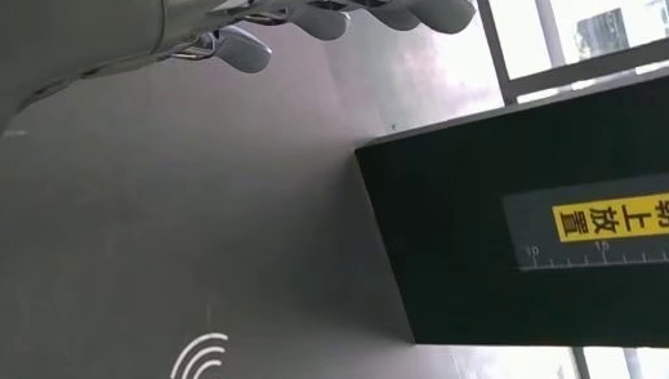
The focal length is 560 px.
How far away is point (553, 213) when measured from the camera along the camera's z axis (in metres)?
0.309

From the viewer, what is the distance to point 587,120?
28.5 cm

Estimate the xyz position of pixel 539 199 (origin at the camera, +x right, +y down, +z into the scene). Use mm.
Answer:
(115, 5, 312)

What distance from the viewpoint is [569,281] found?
0.317m

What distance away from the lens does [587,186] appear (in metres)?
0.294

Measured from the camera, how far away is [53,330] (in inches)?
7.92

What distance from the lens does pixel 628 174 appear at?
27.9cm

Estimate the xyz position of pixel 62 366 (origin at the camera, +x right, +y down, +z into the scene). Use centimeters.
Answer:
(-9.9, 6.4, 20.3)

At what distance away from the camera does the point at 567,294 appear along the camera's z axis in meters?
0.320

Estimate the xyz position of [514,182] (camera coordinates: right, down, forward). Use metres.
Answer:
(0.103, -0.004, 0.318)

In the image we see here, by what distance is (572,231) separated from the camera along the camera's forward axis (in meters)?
0.306

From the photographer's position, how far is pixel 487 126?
31.9 cm
